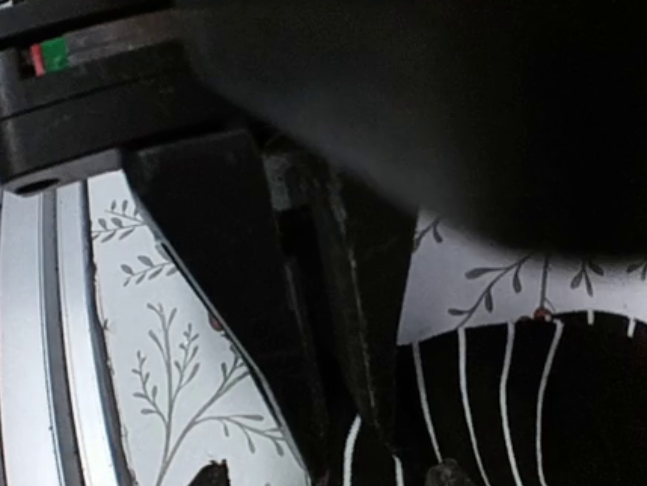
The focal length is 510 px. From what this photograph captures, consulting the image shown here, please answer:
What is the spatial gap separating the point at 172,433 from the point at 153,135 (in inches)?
3.69

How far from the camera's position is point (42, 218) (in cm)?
18.4

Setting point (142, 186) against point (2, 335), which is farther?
point (2, 335)

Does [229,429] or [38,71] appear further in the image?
[229,429]

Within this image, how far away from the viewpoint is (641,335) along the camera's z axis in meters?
0.123

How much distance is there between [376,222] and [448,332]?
0.057 metres

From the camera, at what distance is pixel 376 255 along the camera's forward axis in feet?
0.290

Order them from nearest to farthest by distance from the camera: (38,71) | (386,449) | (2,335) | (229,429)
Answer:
(38,71)
(386,449)
(229,429)
(2,335)

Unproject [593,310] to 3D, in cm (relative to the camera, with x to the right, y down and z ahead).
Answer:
(7.9, 2.0, 13.6)

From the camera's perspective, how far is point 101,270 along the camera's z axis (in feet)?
0.544

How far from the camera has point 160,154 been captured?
2.71 inches

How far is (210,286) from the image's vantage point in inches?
3.06

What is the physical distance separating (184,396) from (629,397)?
121 mm

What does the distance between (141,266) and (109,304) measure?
0.055 feet

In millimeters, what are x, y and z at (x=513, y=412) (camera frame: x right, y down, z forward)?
(47, 43, 118)

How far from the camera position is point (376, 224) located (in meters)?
0.087

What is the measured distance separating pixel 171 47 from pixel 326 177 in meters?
0.032

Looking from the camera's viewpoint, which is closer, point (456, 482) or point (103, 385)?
point (456, 482)

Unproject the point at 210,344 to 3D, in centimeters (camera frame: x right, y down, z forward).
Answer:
(-3.3, 3.0, 14.6)

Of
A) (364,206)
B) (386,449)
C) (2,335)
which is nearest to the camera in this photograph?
(364,206)

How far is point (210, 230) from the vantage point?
75 mm

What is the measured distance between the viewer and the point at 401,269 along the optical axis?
9.2 centimetres

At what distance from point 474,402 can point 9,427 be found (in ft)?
0.451
